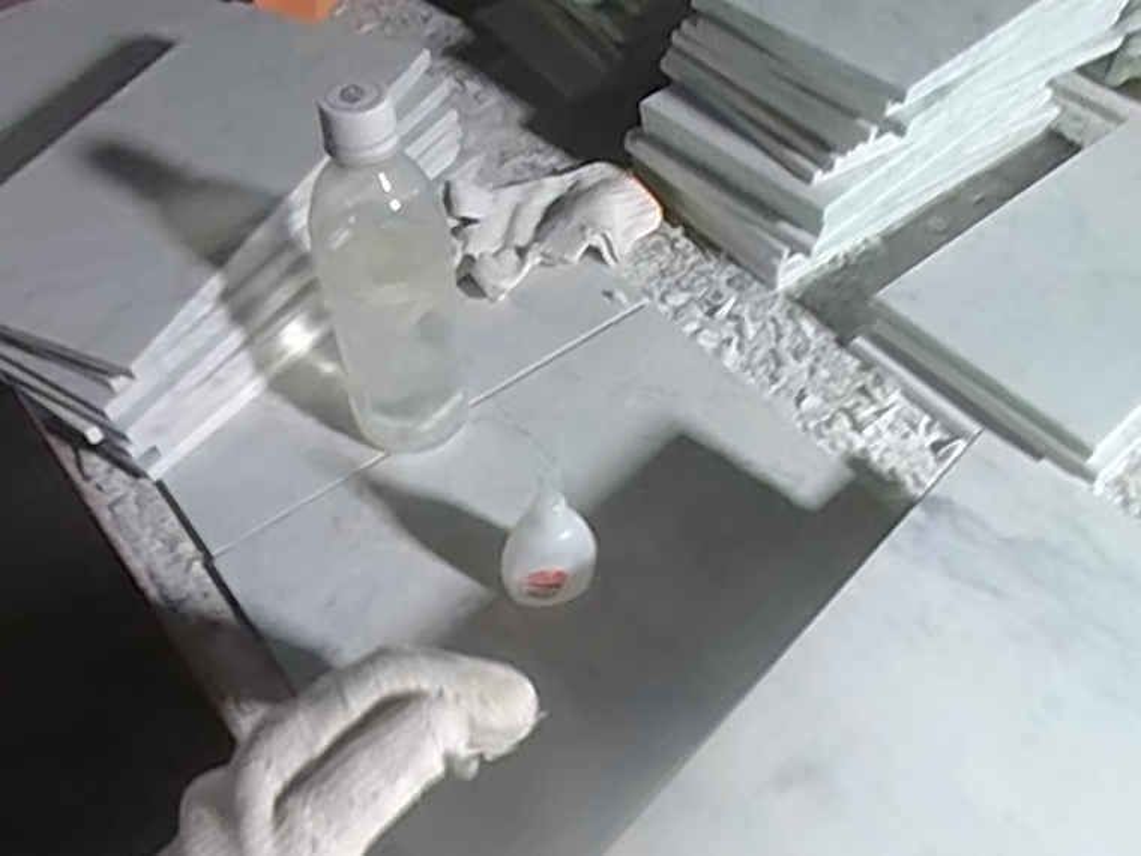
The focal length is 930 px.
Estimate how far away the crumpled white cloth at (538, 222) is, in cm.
63.1
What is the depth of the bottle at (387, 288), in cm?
45.9
